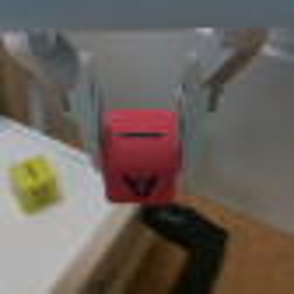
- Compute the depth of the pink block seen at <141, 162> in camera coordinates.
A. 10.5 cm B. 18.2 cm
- B. 18.2 cm
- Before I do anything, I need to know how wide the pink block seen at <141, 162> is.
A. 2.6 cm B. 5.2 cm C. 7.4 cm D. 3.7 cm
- D. 3.7 cm
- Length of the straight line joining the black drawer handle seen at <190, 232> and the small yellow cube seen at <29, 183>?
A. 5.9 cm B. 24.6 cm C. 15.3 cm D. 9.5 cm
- C. 15.3 cm
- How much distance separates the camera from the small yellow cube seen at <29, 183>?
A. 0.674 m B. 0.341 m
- B. 0.341 m
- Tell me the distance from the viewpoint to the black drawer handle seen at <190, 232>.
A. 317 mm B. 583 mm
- A. 317 mm
